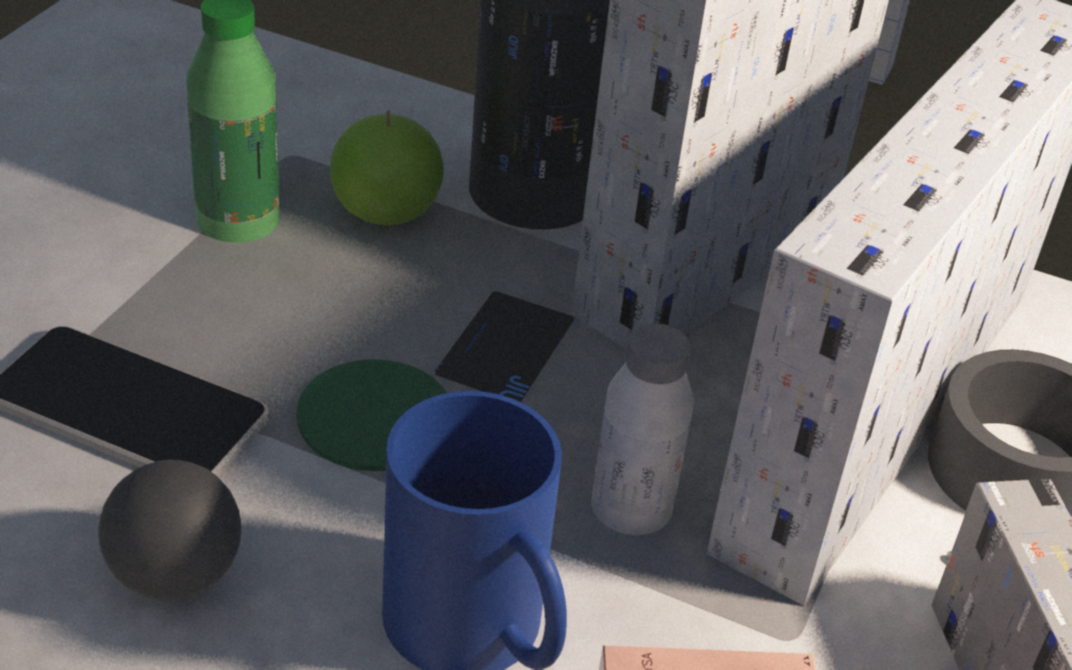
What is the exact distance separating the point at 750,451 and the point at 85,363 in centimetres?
37.4

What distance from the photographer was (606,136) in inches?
34.21

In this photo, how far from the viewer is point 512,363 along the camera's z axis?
36.21 inches

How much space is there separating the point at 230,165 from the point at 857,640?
455 millimetres

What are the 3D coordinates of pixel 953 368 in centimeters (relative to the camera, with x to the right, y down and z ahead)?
(23.3, 1.9, 88.6)

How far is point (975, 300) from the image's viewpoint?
0.850 meters

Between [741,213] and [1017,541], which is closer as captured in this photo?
[1017,541]

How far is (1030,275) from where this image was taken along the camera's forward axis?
991mm

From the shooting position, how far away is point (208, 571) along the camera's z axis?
741mm

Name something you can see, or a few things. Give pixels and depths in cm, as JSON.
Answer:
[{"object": "box", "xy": [894, 299], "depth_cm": 67.1}, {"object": "mug", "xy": [466, 556], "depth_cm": 69.2}]

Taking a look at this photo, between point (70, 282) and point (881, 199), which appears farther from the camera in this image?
point (70, 282)

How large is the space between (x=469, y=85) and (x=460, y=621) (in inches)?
75.02

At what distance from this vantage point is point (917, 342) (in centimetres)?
75.8

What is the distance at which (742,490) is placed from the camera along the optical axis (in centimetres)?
78.0

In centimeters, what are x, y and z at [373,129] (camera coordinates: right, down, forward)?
(-10.0, -12.7, 97.8)

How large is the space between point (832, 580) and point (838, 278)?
0.202 metres

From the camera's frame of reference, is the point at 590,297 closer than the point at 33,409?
No

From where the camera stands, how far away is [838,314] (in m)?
0.690
